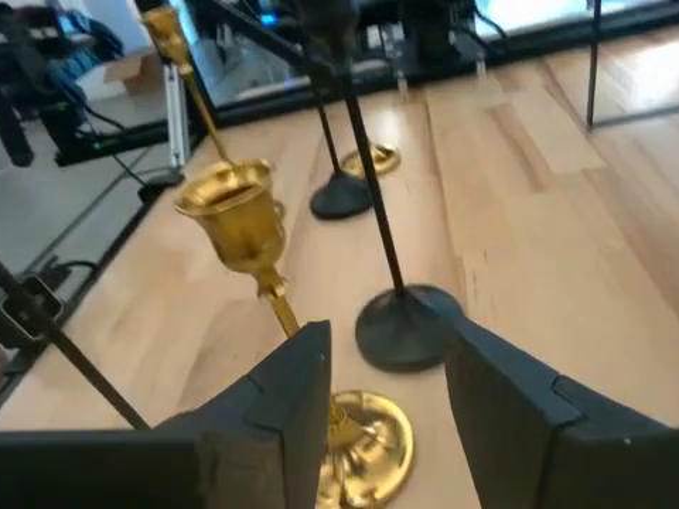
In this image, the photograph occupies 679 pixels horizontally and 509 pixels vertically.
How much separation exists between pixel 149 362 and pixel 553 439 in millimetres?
322

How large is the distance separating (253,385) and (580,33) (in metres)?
0.71

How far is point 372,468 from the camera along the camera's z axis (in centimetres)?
21.9

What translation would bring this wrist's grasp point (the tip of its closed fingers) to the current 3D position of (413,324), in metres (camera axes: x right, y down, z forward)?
(0.033, 0.024, 0.170)

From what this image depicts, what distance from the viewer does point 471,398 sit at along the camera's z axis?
8.8cm

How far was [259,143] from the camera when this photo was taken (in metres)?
0.63

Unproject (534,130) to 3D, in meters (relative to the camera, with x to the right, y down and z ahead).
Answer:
(0.196, -0.125, 0.455)

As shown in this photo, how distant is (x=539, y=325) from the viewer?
0.27 meters

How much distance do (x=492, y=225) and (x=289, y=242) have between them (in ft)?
0.57

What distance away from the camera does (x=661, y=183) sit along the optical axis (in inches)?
13.38

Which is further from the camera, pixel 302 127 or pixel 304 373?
pixel 302 127

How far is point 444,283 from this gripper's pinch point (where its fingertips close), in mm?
216

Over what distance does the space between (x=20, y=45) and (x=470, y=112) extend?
0.57 metres

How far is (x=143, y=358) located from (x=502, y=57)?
0.58 meters

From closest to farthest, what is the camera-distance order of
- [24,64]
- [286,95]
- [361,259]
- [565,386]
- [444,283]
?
1. [565,386]
2. [444,283]
3. [361,259]
4. [24,64]
5. [286,95]

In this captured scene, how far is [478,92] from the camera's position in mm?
572

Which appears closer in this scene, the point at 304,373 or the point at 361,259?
the point at 304,373

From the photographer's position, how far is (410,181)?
43.7 cm

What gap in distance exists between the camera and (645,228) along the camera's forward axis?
0.31 metres

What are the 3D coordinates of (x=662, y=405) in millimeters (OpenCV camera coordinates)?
(154, 72, 212)

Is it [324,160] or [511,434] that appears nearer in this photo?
[511,434]

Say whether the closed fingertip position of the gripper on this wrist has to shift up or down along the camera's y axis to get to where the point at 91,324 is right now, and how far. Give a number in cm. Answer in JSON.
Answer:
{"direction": "down", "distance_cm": 4.0}

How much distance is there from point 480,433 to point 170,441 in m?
0.07

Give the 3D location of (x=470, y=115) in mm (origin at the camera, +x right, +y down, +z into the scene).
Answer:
(151, -161, 525)

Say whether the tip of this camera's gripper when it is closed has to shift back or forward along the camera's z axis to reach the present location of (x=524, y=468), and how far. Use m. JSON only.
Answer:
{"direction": "back", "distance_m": 0.040}

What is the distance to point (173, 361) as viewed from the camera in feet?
1.07

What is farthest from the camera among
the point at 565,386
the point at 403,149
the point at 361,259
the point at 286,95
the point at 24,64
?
the point at 286,95
